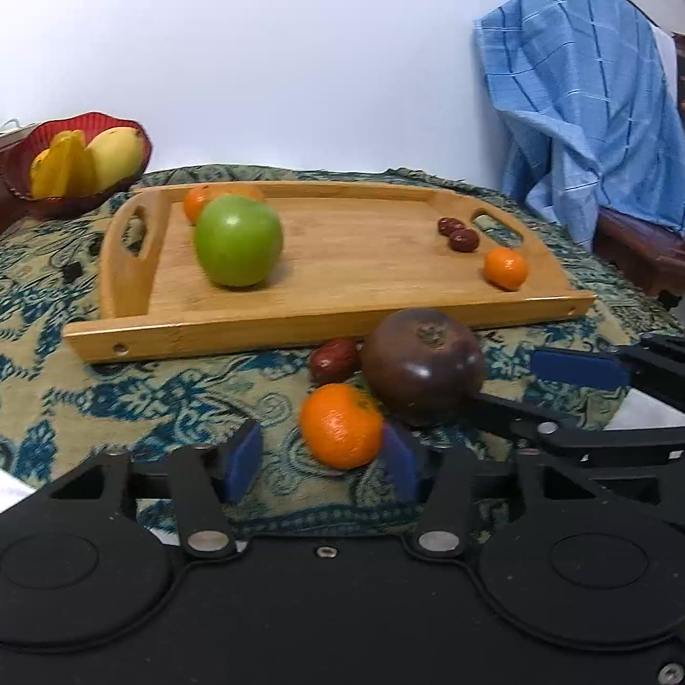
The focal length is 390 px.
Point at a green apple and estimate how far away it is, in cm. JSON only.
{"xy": [237, 240], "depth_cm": 23.0}
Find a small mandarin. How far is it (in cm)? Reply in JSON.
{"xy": [506, 267], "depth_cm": 28.6}
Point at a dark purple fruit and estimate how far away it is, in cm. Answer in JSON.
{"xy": [423, 363], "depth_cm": 18.3}
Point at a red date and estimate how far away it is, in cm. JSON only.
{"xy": [333, 361], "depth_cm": 20.7}
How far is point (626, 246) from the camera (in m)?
0.578
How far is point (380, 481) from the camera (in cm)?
17.3
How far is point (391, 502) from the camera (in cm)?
16.5
